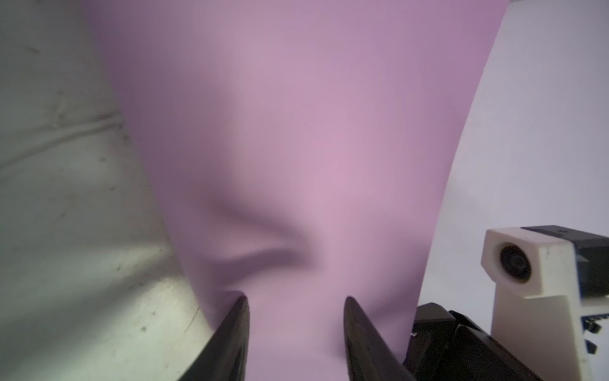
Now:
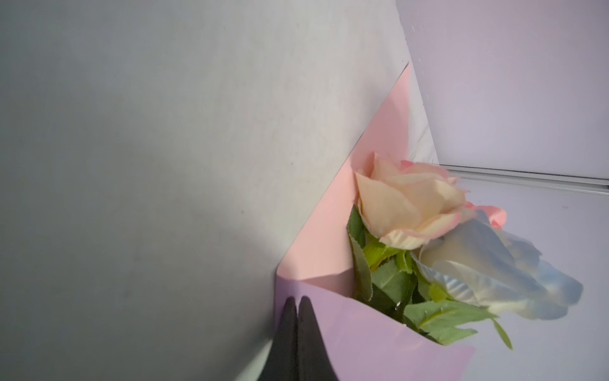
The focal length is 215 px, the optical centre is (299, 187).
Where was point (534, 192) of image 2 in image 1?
out of view
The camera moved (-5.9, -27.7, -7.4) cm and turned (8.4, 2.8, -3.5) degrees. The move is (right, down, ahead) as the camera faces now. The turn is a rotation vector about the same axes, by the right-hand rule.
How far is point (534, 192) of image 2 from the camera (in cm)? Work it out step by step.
Match in image 1: out of view, so can't triangulate
Depth: about 58.4 cm
